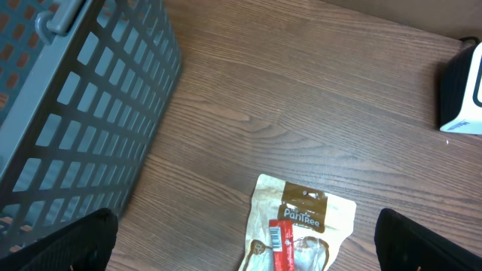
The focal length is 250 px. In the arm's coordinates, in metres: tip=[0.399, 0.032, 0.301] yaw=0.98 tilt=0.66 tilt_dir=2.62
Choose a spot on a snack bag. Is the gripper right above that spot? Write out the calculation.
Snack bag: at (300, 220)
Spot straight below the gripper: (250, 196)
Error right in the image ≈ 0.072 m
Error up in the image ≈ -0.034 m
Image right, in the arm's axes = (cos(yaw), sin(yaw)) = (cos(0.98), sin(0.98)) = (0.557, 0.830)
Image up, in the arm's axes = (-sin(yaw), cos(yaw)) = (-0.830, 0.557)
Move = error right × image right + error up × image up = 0.072 × (0.557, 0.830) + (-0.034) × (-0.830, 0.557) = (0.068, 0.041) m
New position = tip + move = (0.399, 0.032) + (0.068, 0.041) = (0.467, 0.073) m
Length of the move = √(0.068² + 0.041²) = 0.079 m
Lined up (within 0.02 m)? 0.079 ≥ 0.02, so no
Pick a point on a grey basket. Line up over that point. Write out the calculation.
Grey basket: at (79, 128)
Spot straight below the gripper: (250, 196)
Error right in the image ≈ -0.150 m
Error up in the image ≈ 0.063 m
Image right, in the arm's axes = (cos(yaw), sin(yaw)) = (cos(0.98), sin(0.98)) = (0.557, 0.830)
Image up, in the arm's axes = (-sin(yaw), cos(yaw)) = (-0.830, 0.557)
Move = error right × image right + error up × image up = -0.150 × (0.557, 0.830) + 0.063 × (-0.830, 0.557) = (-0.136, -0.089) m
New position = tip + move = (0.399, 0.032) + (-0.136, -0.089) = (0.263, -0.057) m
Length of the move = √((-0.136)² + (-0.089)²) = 0.163 m
Already lined up (within 0.02 m)? 0.163 ≥ 0.02, so no
